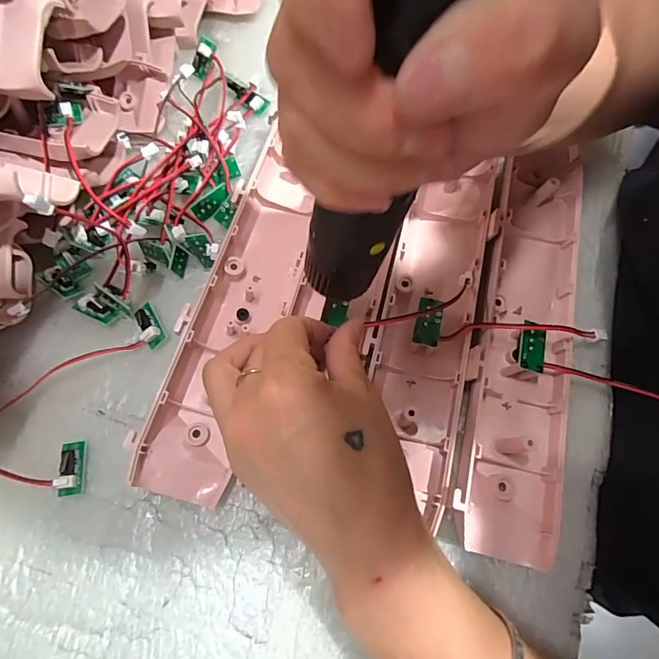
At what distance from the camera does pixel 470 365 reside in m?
0.243

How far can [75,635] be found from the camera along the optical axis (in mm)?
223

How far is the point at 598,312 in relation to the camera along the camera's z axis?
27.5cm

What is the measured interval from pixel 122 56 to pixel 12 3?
0.106 metres

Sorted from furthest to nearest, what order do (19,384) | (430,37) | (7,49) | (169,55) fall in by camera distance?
(169,55) > (19,384) > (7,49) > (430,37)

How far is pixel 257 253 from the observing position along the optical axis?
30.4cm

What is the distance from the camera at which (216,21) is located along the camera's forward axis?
38.3 centimetres

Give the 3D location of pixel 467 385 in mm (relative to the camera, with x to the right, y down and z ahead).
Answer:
(75, 31, 240)

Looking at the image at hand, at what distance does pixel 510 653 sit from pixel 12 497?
0.262m

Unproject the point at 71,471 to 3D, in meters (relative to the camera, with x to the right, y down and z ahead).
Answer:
(-0.145, 0.080, 0.247)

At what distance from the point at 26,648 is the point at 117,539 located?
6.2 centimetres

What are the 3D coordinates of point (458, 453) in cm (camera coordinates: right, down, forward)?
(6.6, 6.3, 22.5)

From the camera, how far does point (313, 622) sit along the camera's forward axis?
0.221 metres

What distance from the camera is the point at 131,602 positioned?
22.7cm

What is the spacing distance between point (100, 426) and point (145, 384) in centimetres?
3.5

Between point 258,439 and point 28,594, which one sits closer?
point 258,439

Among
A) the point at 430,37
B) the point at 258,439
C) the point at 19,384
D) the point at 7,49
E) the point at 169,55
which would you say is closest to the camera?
the point at 430,37

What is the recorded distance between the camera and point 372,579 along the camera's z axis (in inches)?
6.45

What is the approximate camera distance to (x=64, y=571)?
23.3cm

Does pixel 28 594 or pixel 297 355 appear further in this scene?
pixel 28 594

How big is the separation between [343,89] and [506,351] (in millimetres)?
205

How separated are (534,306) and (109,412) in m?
0.268
